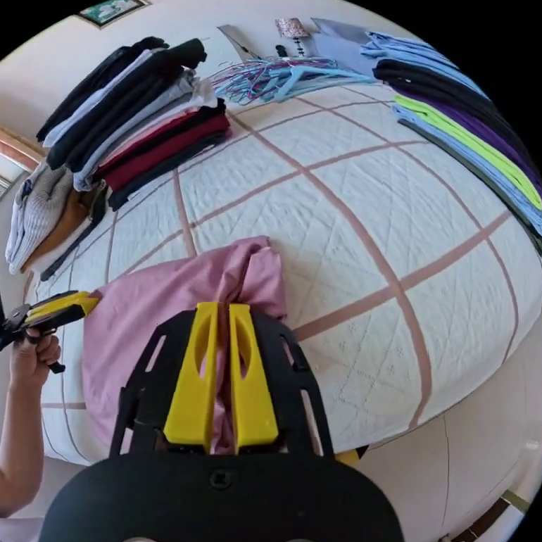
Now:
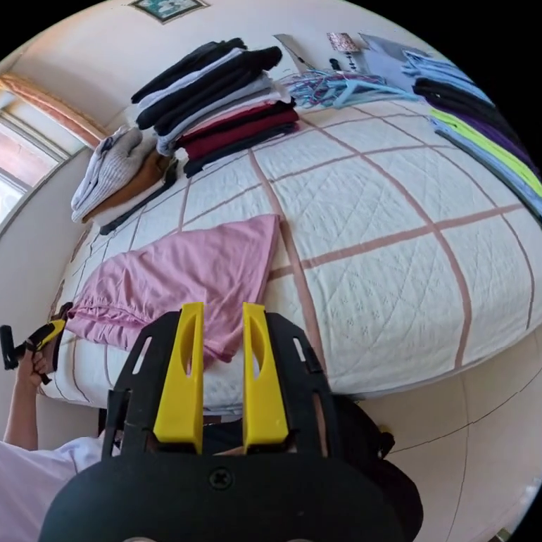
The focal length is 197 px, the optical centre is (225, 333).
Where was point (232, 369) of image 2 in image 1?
hidden
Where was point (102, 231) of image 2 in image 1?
[42, 278]
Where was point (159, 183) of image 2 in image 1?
[86, 221]
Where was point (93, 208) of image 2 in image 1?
[27, 258]
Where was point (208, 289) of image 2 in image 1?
hidden
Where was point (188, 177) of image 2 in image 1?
[115, 210]
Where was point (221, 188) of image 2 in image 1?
[142, 233]
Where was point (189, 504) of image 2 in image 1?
on the gripper
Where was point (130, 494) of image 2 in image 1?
on the gripper
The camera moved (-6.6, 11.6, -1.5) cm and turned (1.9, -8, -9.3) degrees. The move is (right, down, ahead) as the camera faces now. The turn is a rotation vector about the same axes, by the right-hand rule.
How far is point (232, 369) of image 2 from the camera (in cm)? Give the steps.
Match in image 1: hidden, so can't triangulate
Estimated depth ≈ 23.4 cm
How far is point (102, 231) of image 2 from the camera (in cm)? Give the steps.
Match in image 1: (42, 278)
Lens distortion: too large to triangulate
Estimated depth ≈ 63.7 cm
